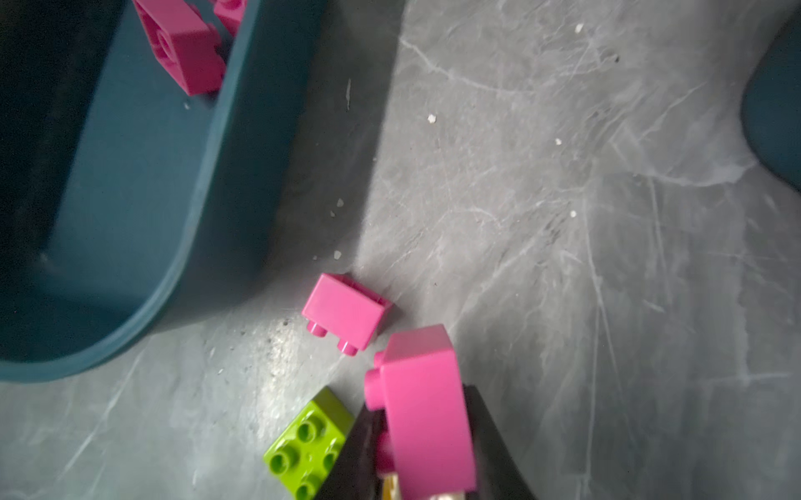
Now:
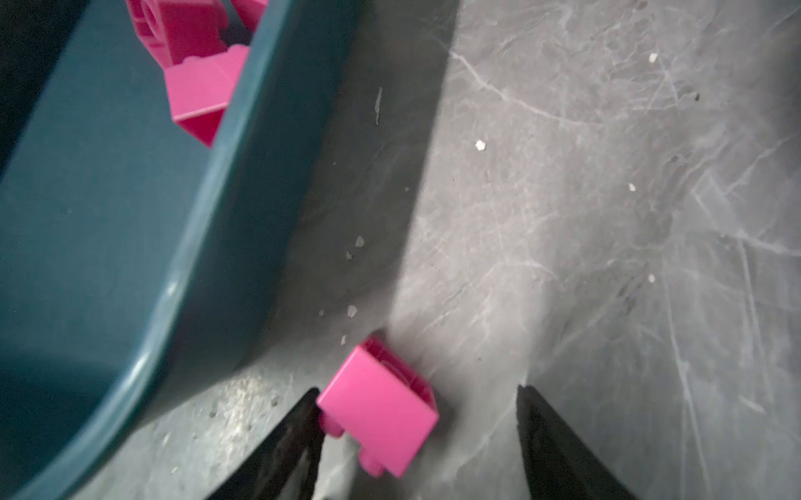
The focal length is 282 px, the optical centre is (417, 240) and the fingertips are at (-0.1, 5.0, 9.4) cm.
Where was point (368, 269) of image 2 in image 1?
[347, 223]
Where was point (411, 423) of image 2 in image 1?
[367, 316]
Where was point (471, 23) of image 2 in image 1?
[421, 16]
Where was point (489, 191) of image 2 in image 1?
[439, 154]
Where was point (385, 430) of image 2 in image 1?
[355, 322]
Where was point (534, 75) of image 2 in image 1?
[475, 55]
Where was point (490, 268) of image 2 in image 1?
[442, 215]
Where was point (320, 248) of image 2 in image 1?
[310, 210]
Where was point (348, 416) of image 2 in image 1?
[325, 319]
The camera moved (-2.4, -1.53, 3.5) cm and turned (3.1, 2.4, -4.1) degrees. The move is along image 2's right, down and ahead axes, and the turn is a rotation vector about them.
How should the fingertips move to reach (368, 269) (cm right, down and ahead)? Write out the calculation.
Same point in image 1: (347, 223)
Lens distortion: small
With the camera's turn undone = (347, 223) rotated by (-3.1, -2.4, 4.1) degrees = (335, 233)
Shift in y = 233 - 269 = -36 px
Pixels from centre = 233 - 240 = -7 px
Depth = (focal length × move down - pixels from centre × move ahead) / shift = (282 × (-1.53) - (-7) × 3.5) / (-36) = (-431.46 - (-24.5)) / (-36) = -406.96 / (-36) = 11.3 cm
Right of the camera = (x - centre x) × depth / focal length = (368 - 417) × 11.3 / 282 = -2.0 cm
Down from the camera = (y - centre y) × depth / focal length = (269 - 240) × 11.3 / 282 = 1.2 cm
From the fingertips = (right, down, depth) - fingertips = (-2.0, 1.2, 11.3) - (-0.1, 5.0, 9.4) = (-1.9, -3.8, 1.9) cm
Between the fingers? no
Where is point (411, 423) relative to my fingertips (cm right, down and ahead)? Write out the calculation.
Same point in image 1: (367, 316)
Lens distortion: small
With the camera's turn undone = (367, 316) rotated by (-3.1, -2.4, 4.1) degrees = (348, 329)
Shift in y = 329 - 423 = -94 px
Pixels from centre = 329 - 240 = 89 px
Depth = (focal length × move down - pixels from centre × move ahead) / shift = (282 × (-1.53) - 89 × 3.5) / (-94) = (-431.46 - 311.5) / (-94) = -742.96 / (-94) = 7.9 cm
Right of the camera ≈ -0.2 cm
Down from the camera ≈ 4.8 cm
From the fingertips = (right, down, depth) - fingertips = (-0.2, 4.8, 7.9) - (-0.1, 5.0, 9.4) = (-0.1, -0.2, -1.5) cm
Between the fingers? yes
